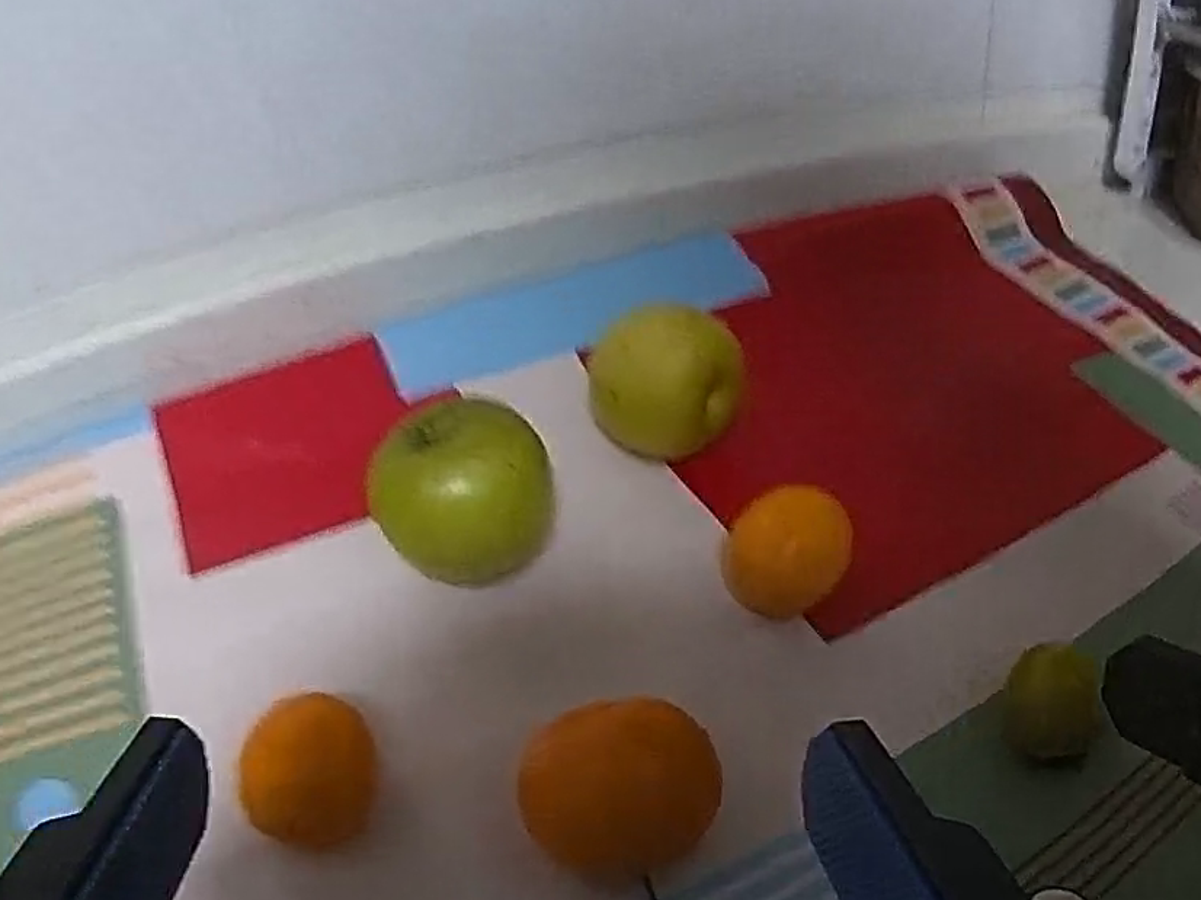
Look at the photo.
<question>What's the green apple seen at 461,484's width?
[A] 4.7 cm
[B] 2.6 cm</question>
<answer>[A] 4.7 cm</answer>
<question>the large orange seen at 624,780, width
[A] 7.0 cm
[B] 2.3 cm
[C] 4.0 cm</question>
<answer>[C] 4.0 cm</answer>
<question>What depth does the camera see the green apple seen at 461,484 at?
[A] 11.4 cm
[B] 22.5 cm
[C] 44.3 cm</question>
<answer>[B] 22.5 cm</answer>
